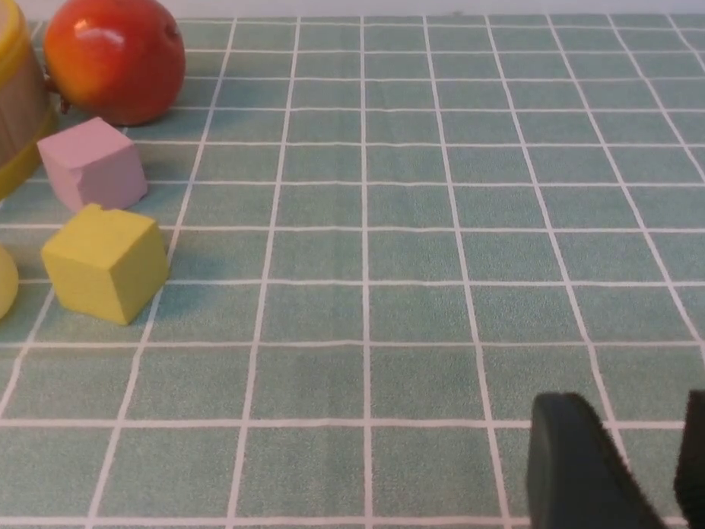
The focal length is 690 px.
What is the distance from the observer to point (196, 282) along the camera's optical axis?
1.091 feet

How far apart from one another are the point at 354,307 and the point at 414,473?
0.09m

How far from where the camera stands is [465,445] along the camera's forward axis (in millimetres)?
264

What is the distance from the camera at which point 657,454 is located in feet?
0.85

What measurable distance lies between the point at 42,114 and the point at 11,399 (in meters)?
0.19

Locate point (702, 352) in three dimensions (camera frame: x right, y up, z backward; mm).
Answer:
(151, -38, -296)

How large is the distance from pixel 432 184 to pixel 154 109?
17.4 cm

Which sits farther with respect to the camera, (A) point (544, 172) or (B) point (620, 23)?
(B) point (620, 23)

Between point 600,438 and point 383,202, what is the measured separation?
0.29m

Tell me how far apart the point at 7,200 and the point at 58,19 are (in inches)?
4.10

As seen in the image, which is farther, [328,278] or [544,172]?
[544,172]

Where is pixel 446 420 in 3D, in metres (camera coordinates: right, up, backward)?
(0.037, -0.062, -0.272)

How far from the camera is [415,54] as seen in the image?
50.6 cm

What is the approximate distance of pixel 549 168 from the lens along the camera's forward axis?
0.40m

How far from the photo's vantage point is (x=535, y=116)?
441 mm

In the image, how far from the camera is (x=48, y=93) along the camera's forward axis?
0.42m

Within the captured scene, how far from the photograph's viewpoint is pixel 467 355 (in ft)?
0.97

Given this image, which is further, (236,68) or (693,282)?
(236,68)

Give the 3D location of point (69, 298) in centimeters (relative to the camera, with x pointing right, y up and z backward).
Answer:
(-12.7, -1.5, -31.3)

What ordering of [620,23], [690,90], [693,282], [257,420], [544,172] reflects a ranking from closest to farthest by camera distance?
[257,420], [693,282], [544,172], [690,90], [620,23]

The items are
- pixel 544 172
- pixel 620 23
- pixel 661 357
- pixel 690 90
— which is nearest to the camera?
pixel 661 357

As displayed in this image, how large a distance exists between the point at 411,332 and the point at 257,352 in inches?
2.69

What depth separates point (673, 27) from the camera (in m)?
0.53
